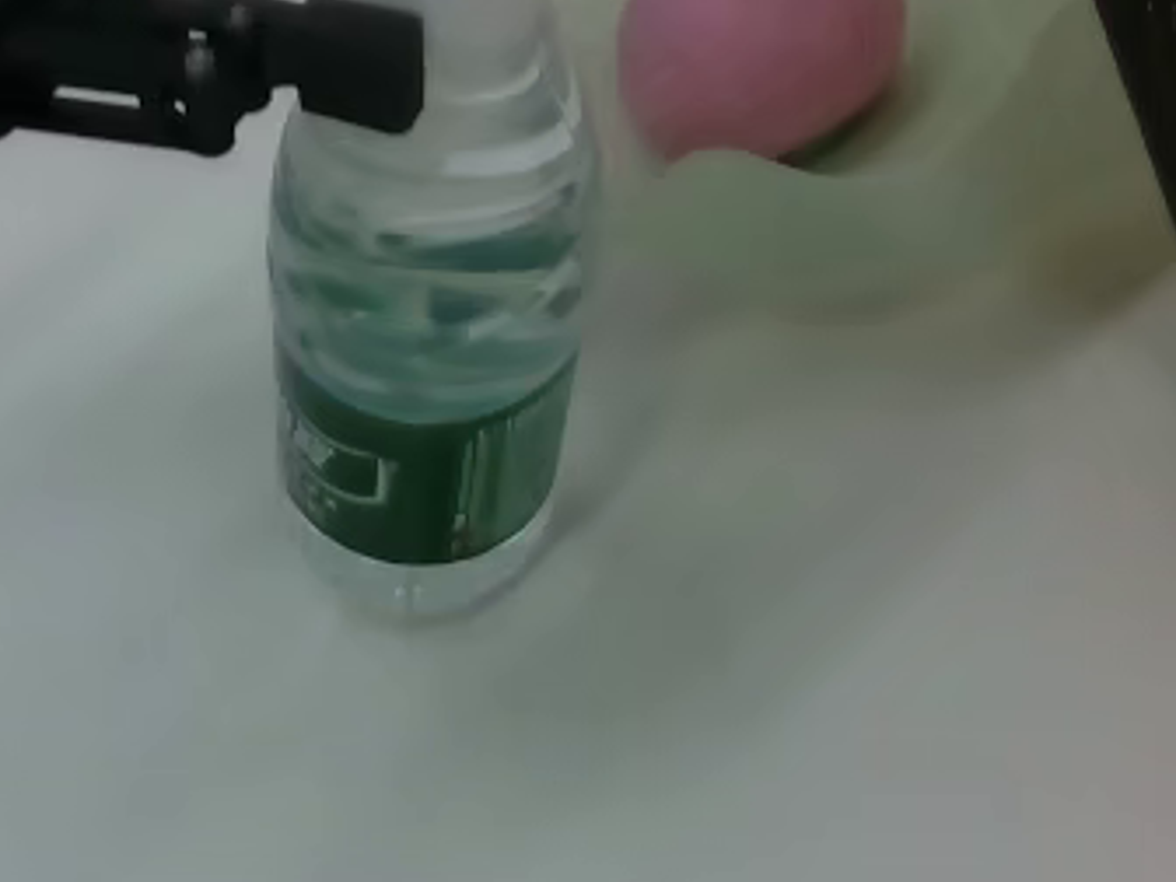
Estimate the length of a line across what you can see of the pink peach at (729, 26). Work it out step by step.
Physical span ≈ 6.4 cm
Edge pixels: (617, 26), (908, 26)
Span in the image = 908 - 617 = 291 px
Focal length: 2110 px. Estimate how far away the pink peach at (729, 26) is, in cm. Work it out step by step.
Depth = focal length · physical span / span in the image = 2110 · 6.4 / 291 = 46.4 cm
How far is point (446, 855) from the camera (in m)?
0.406
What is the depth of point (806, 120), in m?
0.476
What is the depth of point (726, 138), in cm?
48.1
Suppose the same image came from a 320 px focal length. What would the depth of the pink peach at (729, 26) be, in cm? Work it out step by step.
Depth = focal length · physical span / span in the image = 320 · 6.4 / 291 = 7.0 cm
